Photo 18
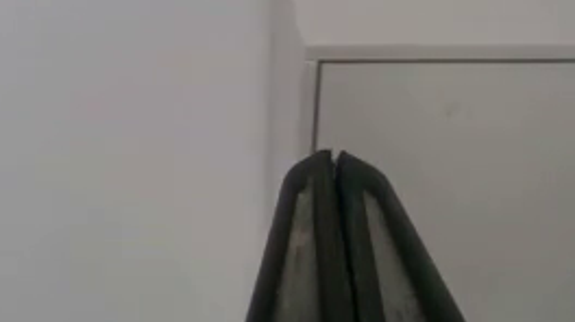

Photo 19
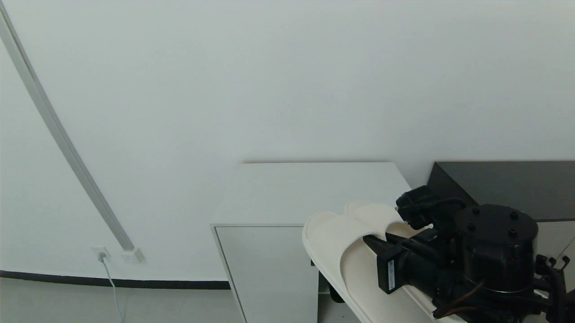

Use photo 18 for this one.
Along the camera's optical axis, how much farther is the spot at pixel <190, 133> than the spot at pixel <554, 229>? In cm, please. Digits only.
25.1

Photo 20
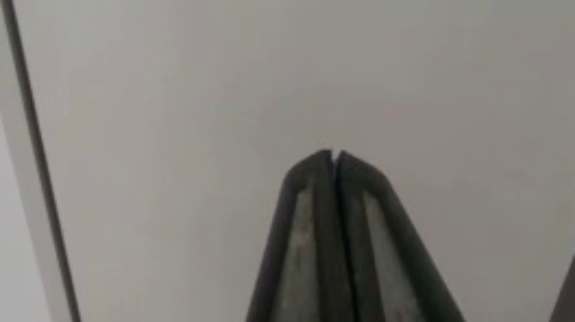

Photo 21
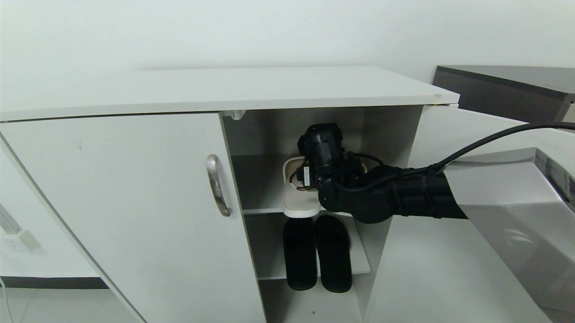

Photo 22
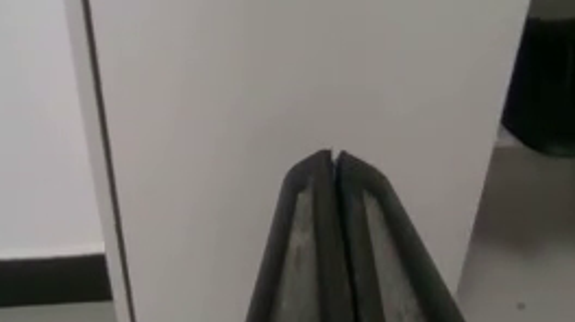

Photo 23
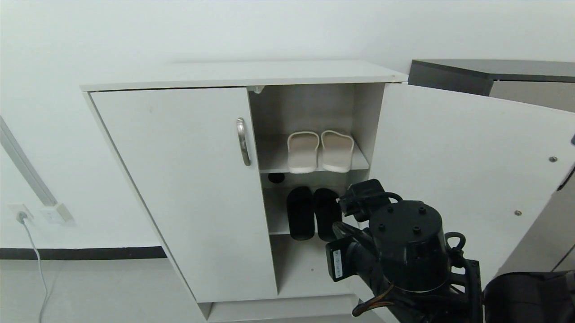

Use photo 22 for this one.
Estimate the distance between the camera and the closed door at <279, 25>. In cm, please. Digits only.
36.8

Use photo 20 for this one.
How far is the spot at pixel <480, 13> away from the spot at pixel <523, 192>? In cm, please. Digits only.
8.8

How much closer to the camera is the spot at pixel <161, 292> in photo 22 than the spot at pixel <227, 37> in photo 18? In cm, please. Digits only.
21.3

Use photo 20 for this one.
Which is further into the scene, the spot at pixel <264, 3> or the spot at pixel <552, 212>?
spot at pixel <552, 212>

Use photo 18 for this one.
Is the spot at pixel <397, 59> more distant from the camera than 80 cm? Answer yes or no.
No

